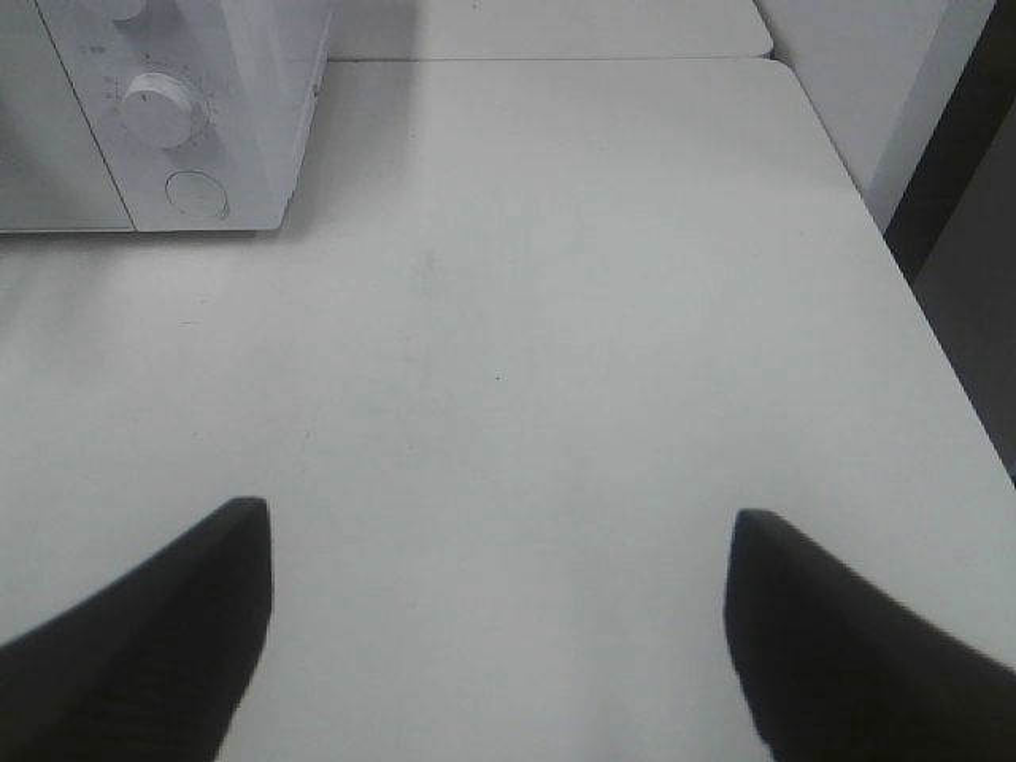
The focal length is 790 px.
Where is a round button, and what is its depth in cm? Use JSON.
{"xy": [196, 194], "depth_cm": 47.9}
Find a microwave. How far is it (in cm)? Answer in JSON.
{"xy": [156, 115], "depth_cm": 42.3}
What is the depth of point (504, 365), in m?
0.441
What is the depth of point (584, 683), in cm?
32.8
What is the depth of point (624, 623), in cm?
34.4
